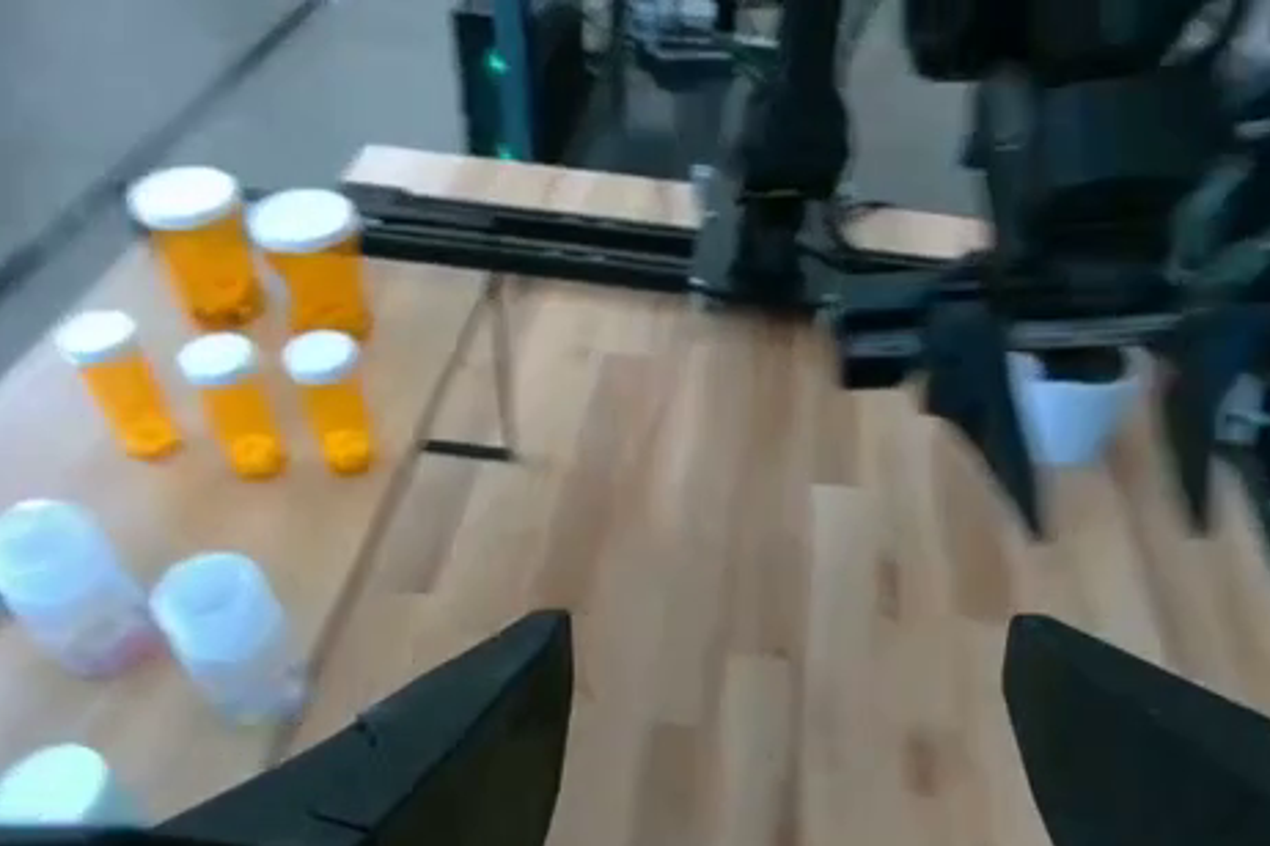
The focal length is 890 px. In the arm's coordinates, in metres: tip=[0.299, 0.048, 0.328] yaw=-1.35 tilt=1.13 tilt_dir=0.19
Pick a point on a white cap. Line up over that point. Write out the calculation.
White cap: at (180, 196)
Going straight down, the gripper lands: below the picture
Gap right in the picture ≈ -0.258 m
Gap up in the picture ≈ 0.329 m
Picture right, in the arm's axes = (cos(yaw), sin(yaw)) = (cos(-1.35), sin(-1.35)) = (0.219, -0.976)
Picture up, in the arm's axes = (-sin(yaw), cos(yaw)) = (0.976, 0.219)
Move = gap right × picture right + gap up × picture up = -0.258 × (0.219, -0.976) + 0.329 × (0.976, 0.219) = (0.265, 0.324) m
Target = tip + move = (0.299, 0.048) + (0.265, 0.324) = (0.564, 0.372) m
Distance to move = √(0.265² + 0.324²) = 0.419 m
Lined up already (within 0.02 m)? 0.419 ≥ 0.02, so no
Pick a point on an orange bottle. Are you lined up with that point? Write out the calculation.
Orange bottle: at (94, 339)
Going straight down, the gripper lands: below the picture
Gap right in the picture ≈ -0.251 m
Gap up in the picture ≈ 0.227 m
Picture right, in the arm's axes = (cos(yaw), sin(yaw)) = (cos(-1.35), sin(-1.35)) = (0.219, -0.976)
Picture up, in the arm's axes = (-sin(yaw), cos(yaw)) = (0.976, 0.219)
Move = gap right × picture right + gap up × picture up = -0.251 × (0.219, -0.976) + 0.227 × (0.976, 0.219) = (0.167, 0.295) m
Target = tip + move = (0.299, 0.048) + (0.167, 0.295) = (0.466, 0.343) m
Distance to move = √(0.167² + 0.295²) = 0.339 m
Lined up (within 0.02 m)? 0.339 ≥ 0.02, so no
